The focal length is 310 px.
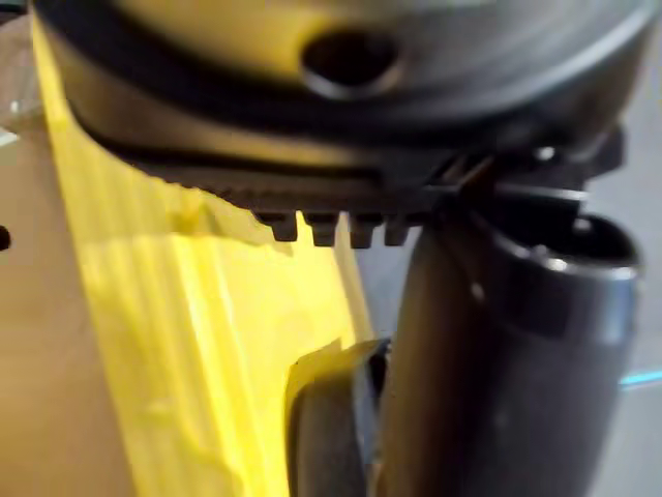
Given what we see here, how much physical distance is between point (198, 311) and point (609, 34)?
0.424ft

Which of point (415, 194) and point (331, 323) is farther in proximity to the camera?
point (331, 323)

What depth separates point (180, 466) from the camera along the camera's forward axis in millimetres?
129

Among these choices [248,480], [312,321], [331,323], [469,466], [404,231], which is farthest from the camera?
[331,323]

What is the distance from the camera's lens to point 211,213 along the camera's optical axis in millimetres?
127

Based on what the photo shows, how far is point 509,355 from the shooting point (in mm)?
51

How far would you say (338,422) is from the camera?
5.31 inches

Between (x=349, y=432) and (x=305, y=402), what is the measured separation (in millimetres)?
29

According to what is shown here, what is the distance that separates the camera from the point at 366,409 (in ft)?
0.451

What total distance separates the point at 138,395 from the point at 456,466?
12.9 cm

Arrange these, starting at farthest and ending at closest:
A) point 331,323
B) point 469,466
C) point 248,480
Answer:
1. point 331,323
2. point 248,480
3. point 469,466

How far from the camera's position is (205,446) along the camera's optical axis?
0.124m

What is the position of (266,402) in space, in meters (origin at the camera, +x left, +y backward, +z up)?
(0.035, -0.138, -0.061)

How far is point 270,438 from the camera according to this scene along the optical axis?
13.5 cm

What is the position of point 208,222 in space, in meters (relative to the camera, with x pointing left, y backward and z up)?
(0.055, -0.125, 0.018)

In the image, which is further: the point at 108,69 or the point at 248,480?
the point at 248,480

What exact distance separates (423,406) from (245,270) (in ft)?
0.351

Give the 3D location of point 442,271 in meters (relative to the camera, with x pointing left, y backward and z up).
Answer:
(-0.019, -0.060, -0.001)

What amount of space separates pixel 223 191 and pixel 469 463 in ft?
0.241

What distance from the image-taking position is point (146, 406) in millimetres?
129

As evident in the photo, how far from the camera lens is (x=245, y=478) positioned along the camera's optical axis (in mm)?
125

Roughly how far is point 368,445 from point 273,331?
0.071 metres

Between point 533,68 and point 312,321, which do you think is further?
point 312,321
